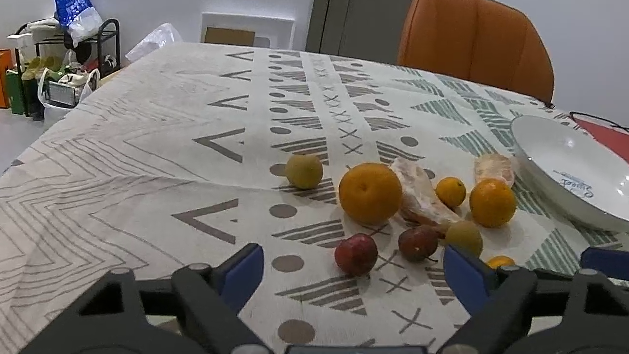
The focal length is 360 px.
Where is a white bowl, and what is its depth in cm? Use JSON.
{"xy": [580, 173], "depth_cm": 38.4}
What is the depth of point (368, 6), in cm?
162.6
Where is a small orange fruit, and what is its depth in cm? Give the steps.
Location: (368, 188)
Endpoints: (342, 207), (398, 179)
Size in the image = sqrt((398 - 342)^2 + (207 - 179)^2) = 63 px
Physical size ≈ 4.2 cm
Distance = focal length * physical size / size in the image = 360 * 4.2 / 63 = 24.0 cm
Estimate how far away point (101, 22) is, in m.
1.353
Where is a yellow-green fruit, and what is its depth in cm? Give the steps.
Location: (304, 171)
Endpoints: (285, 172), (322, 172)
Size in the image = 322 - 285 = 37 px
Physical size ≈ 2.7 cm
Distance = focal length * physical size / size in the image = 360 * 2.7 / 37 = 26.3 cm
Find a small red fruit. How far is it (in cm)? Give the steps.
Location: (357, 251)
Endpoints: (337, 265), (376, 246)
Size in the image = sqrt((376 - 337)^2 + (265 - 246)^2) = 43 px
Physical size ≈ 2.5 cm
Distance = focal length * physical size / size in the image = 360 * 2.5 / 43 = 20.9 cm
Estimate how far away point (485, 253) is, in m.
0.243
